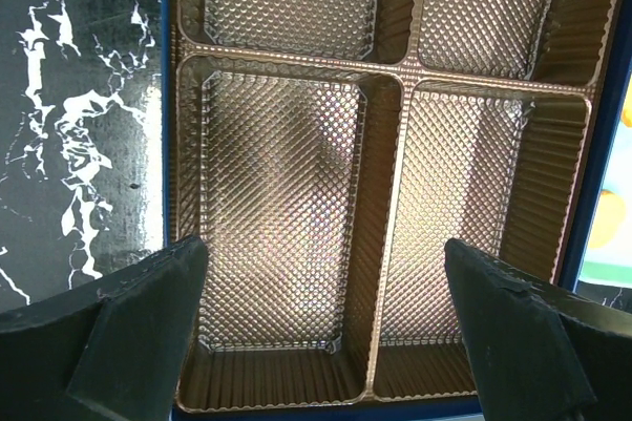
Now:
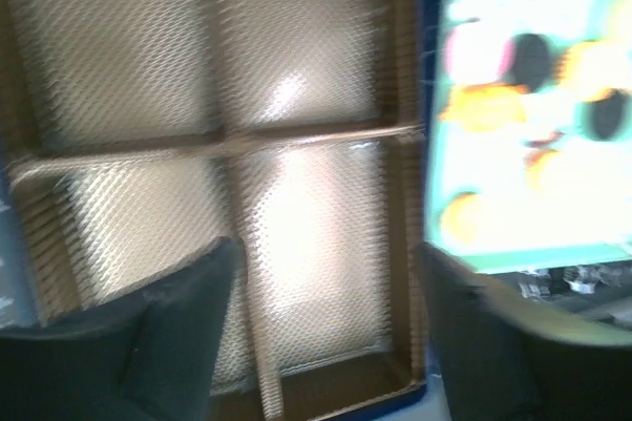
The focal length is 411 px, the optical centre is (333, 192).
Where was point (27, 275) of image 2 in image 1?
[175, 159]
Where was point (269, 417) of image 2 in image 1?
[368, 382]
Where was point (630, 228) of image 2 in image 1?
out of view
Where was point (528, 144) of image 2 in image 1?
out of view
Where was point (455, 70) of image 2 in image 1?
hidden
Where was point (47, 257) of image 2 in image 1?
[188, 151]
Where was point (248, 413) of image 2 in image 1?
[342, 373]
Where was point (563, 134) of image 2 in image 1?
out of view
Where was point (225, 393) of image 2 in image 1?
[314, 348]
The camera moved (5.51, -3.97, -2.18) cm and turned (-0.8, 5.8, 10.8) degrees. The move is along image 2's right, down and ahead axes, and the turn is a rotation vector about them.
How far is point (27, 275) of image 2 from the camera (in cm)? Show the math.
Same point in image 1: (175, 159)
Lens distortion: small
Without the rotation = (175, 159) rotated by (0.8, -5.8, -10.8) degrees = (121, 187)
Shift in x = 121 - 27 = 94 px
Pixels from centre = 121 - 333 = -212 px
Depth = (focal length * move right - pixels from centre * move ahead) / shift = (411 * 5.51 - (-212) * (-2.18)) / 94 = (2264.61 - 462.16) / 94 = 1802.45 / 94 = 19.2 cm
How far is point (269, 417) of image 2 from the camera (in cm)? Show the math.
Same point in image 1: (368, 382)
Lens distortion: small
Without the rotation = (368, 382) rotated by (0.8, -5.8, -10.8) degrees = (360, 368)
Shift in x = 360 - 269 = 91 px
Pixels from centre = 360 - 333 = 27 px
Depth = (focal length * move right - pixels from centre * move ahead) / shift = (411 * 5.51 - 27 * (-2.18)) / 91 = (2264.61 - (-58.86)) / 91 = 2323.47 / 91 = 25.5 cm
